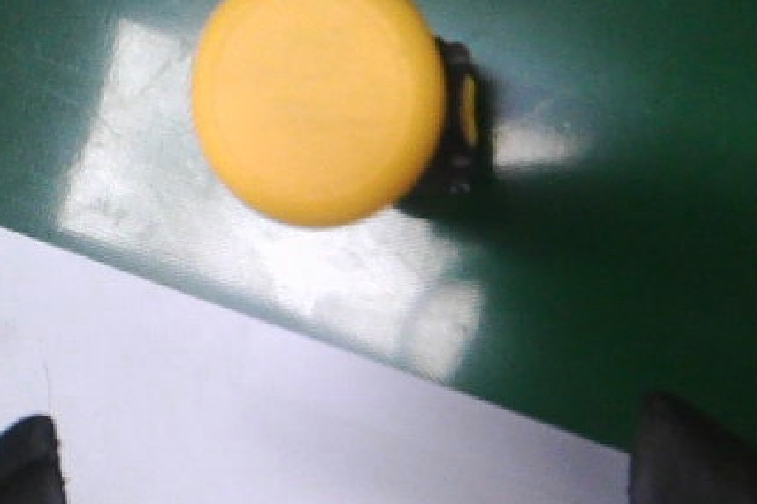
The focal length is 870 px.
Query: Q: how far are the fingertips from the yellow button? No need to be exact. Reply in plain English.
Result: The gap between the jaw tips and the yellow button is about 5cm.
